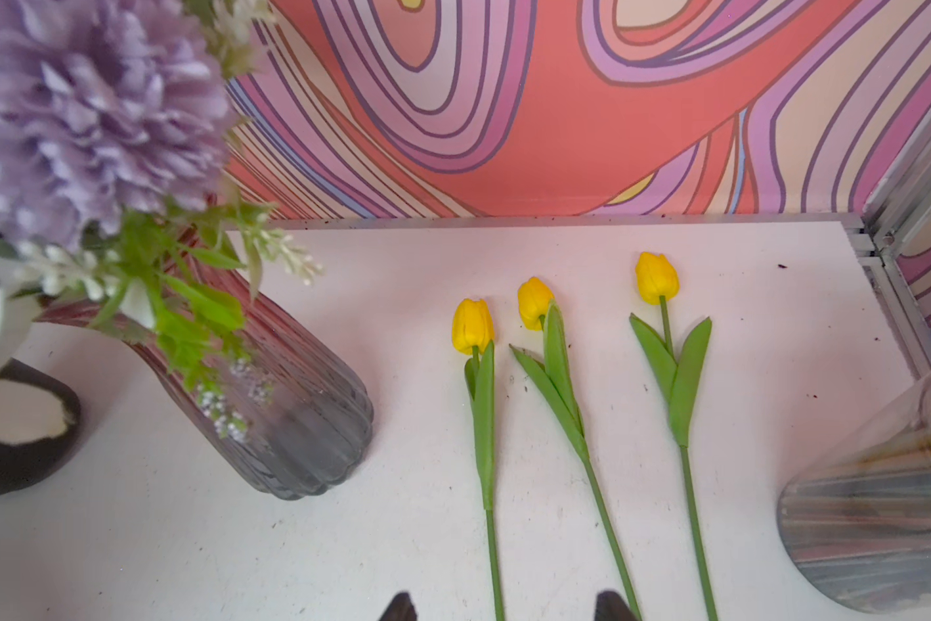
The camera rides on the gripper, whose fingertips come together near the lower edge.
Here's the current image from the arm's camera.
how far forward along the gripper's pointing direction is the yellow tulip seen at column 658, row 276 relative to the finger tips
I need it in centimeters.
32.1 centimeters
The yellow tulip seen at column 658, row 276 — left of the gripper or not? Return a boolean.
false
